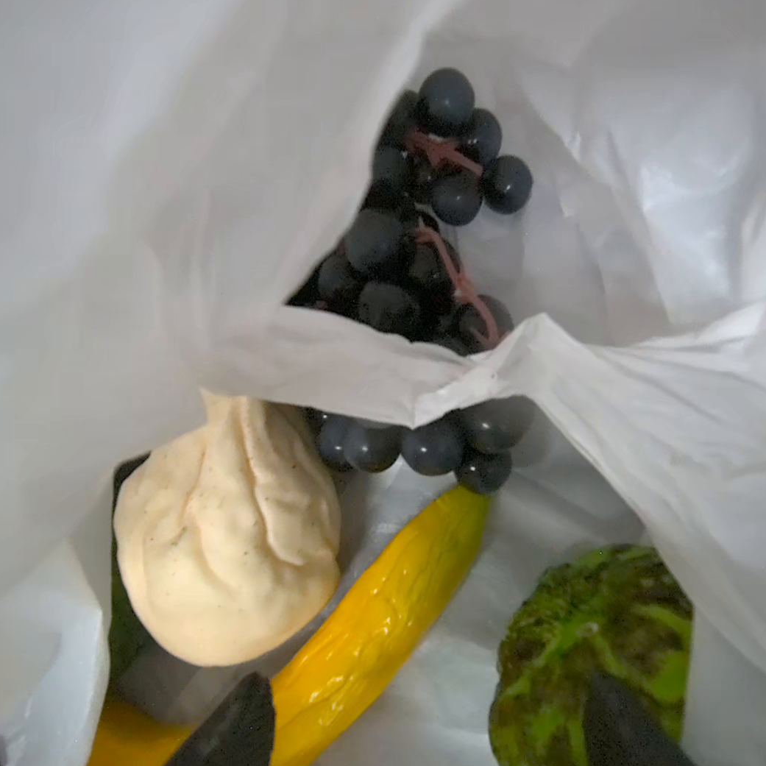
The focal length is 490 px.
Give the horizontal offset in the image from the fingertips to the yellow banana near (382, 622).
1.4 cm to the left
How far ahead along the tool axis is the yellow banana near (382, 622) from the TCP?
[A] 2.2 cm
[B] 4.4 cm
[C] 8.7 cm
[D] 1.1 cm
B
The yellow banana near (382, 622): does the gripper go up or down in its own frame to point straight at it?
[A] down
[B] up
A
